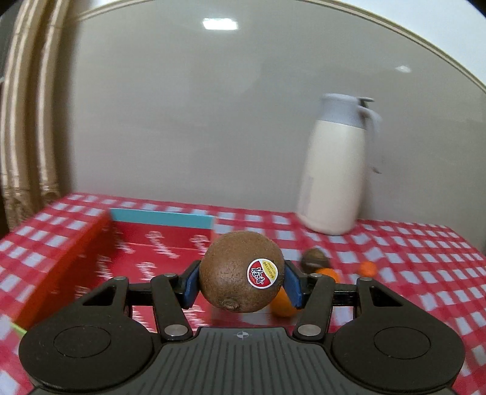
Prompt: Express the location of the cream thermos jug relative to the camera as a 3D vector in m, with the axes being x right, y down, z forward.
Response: (0.154, -0.035, 0.371)

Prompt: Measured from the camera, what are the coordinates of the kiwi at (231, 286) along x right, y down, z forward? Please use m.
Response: (-0.005, 0.039, 0.112)

